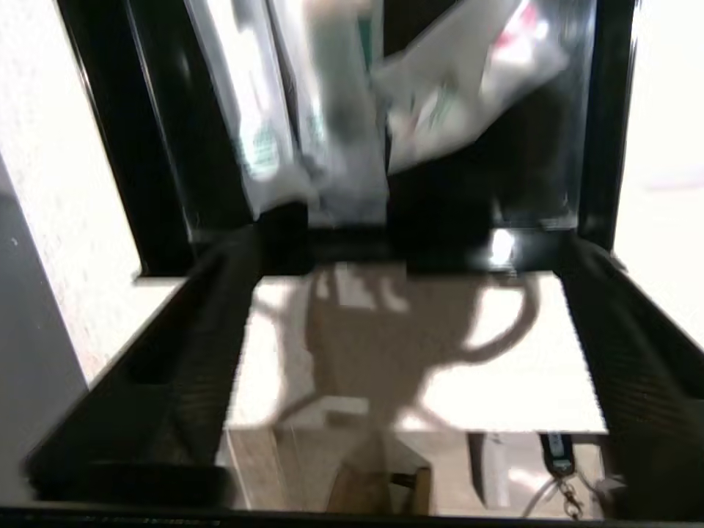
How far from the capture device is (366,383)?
0.277 m

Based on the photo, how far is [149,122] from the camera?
230mm

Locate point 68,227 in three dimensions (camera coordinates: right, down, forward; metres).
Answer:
(-0.157, -0.020, 0.271)

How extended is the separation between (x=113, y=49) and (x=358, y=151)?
4.48 inches

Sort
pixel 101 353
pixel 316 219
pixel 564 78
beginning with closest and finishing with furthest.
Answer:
pixel 564 78
pixel 316 219
pixel 101 353

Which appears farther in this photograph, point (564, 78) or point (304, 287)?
point (304, 287)

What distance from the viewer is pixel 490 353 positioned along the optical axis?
25.5cm

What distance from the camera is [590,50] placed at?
0.193 meters

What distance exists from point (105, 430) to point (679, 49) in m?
0.241

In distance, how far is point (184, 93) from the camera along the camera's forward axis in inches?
9.06

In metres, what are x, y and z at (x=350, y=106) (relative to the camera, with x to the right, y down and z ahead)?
(0.000, -0.068, 0.209)

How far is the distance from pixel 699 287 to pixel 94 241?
31.4 centimetres

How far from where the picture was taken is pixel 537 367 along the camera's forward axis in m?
0.251

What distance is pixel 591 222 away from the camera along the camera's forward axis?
20.0 cm

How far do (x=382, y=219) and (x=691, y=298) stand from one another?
0.154 metres

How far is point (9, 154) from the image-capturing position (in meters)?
0.261

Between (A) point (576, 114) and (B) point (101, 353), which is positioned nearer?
(A) point (576, 114)

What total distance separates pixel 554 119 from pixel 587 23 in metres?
0.038

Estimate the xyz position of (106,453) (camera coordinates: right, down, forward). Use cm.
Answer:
(-3.3, 2.6, 6.5)

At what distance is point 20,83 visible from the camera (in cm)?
24.7

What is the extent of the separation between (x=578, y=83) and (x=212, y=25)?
0.508ft

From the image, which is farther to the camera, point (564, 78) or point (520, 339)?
point (520, 339)

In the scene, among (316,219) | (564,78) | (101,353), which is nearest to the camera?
(564,78)
